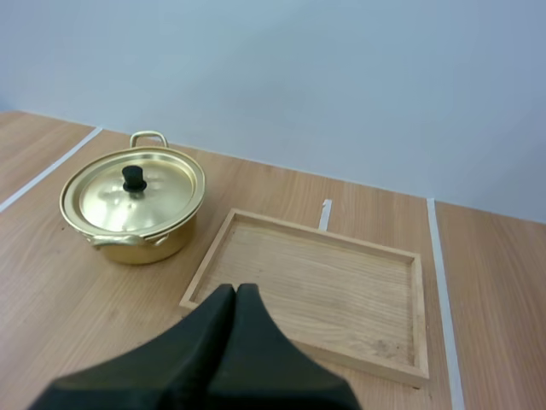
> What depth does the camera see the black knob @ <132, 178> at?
38.6 cm.
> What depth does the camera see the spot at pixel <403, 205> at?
52.9 cm.
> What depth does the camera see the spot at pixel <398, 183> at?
54.1 cm.
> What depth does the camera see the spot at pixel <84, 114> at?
61.6 cm.
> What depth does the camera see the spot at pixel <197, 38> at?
46.3 cm.
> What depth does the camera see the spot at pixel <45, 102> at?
62.1 cm.
